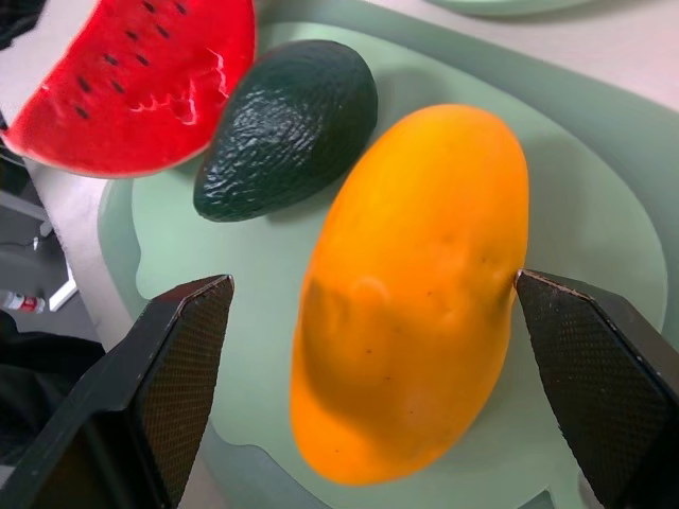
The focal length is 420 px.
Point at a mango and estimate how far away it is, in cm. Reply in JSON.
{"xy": [414, 287], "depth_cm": 9.1}
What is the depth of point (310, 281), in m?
0.11
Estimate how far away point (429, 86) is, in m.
0.18
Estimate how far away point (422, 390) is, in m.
0.09
